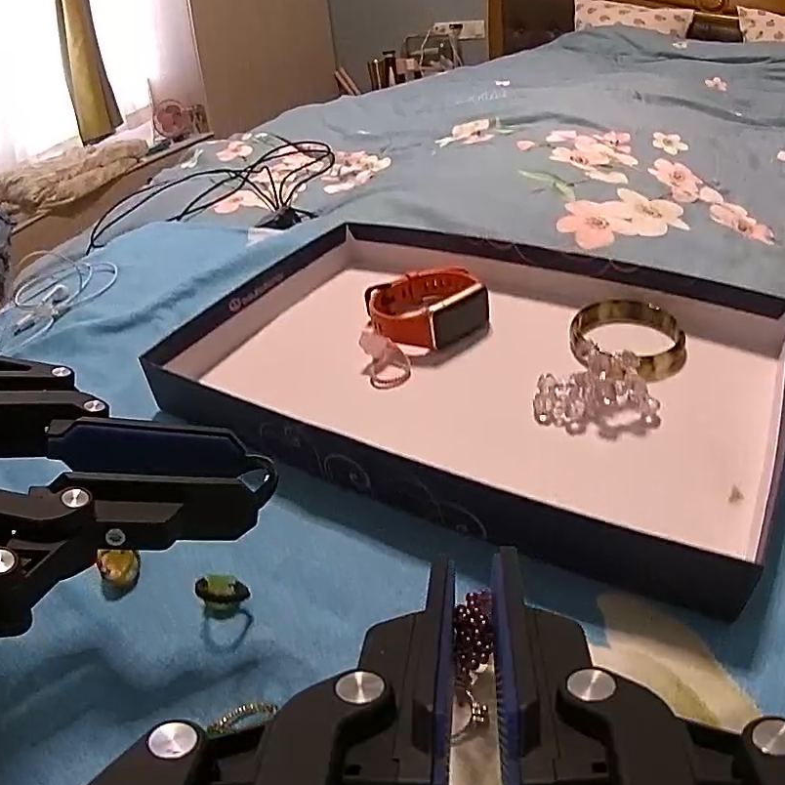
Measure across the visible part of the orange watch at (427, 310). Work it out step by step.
True span ≈ 6.4 cm
Endpoints: (372, 324), (488, 295)
Apparent span = sqrt((488 - 372)^2 + (324 - 295)^2) = 120 px
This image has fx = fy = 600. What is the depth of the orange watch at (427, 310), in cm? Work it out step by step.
Distance = focal length * true span / apparent span = 600 * 6.4 / 120 = 32.0 cm
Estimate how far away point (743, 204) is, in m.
0.724
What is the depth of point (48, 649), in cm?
18.3
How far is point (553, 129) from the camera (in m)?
0.817
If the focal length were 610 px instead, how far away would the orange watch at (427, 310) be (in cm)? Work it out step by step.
Distance = focal length * true span / apparent span = 610 * 6.4 / 120 = 32.5 cm
